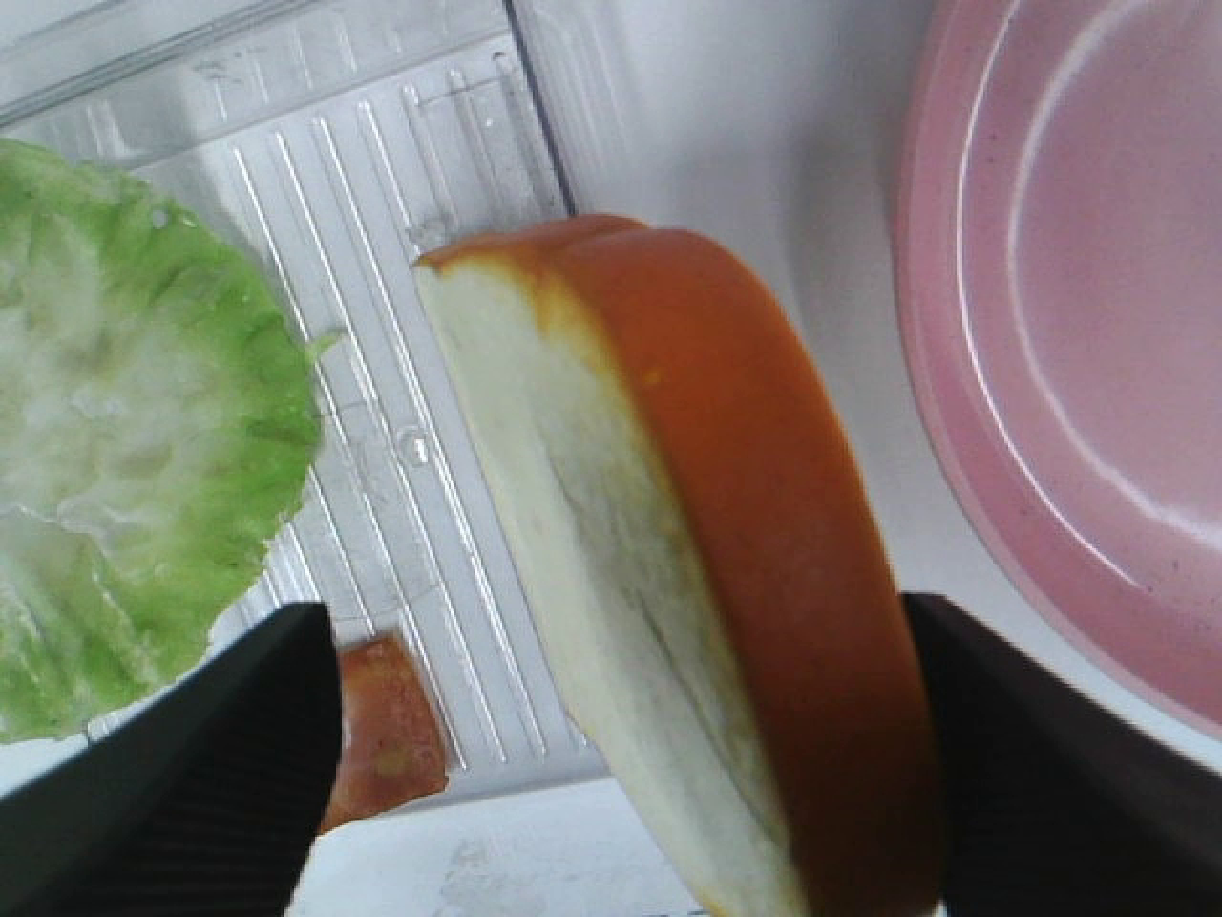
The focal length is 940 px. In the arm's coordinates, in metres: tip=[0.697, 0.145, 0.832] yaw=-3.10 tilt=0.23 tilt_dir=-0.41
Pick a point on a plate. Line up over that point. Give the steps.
Plate: at (1058, 243)
Going straight down, the gripper lands at: (688, 448)
Offset right in the image ≈ 0.071 m
Offset up in the image ≈ 0.048 m
Image right, in the arm's axes = (cos(yaw), sin(yaw)) = (cos(-3.10), sin(-3.10)) = (-0.999, -0.042)
Image up, in the arm's axes = (-sin(yaw), cos(yaw)) = (0.042, -0.999)
Move = offset right * image right + offset up * image up = 0.071 * (-0.999, -0.042) + 0.048 * (0.042, -0.999) = (-0.069, -0.051) m
Target = tip + move = (0.697, 0.145) + (-0.069, -0.051) = (0.628, 0.094) m
Distance to move = sqrt((-0.069)^2 + (-0.051)^2) = 0.086 m
Lined up before moving (within 0.02 m)? 0.086 >= 0.02, so no
